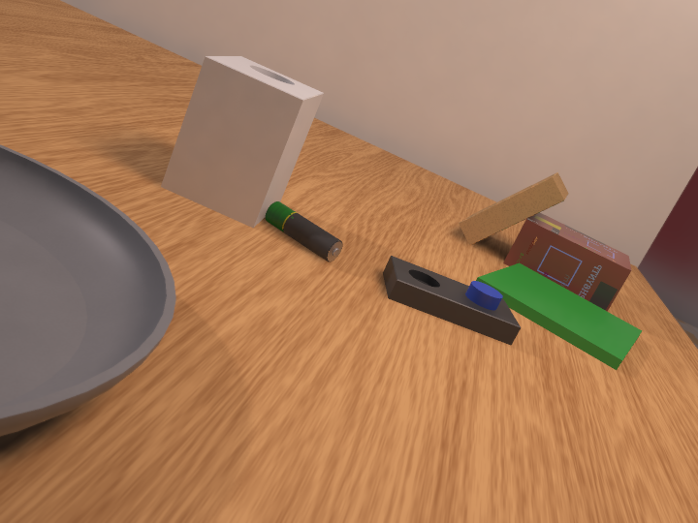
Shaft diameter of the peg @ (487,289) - 0.8 in
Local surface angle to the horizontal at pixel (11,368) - 0°
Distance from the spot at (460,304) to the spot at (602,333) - 5.5 in
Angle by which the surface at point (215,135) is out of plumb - 0°
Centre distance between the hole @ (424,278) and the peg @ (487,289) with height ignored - 1.4 in
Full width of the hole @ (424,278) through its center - 0.8 in
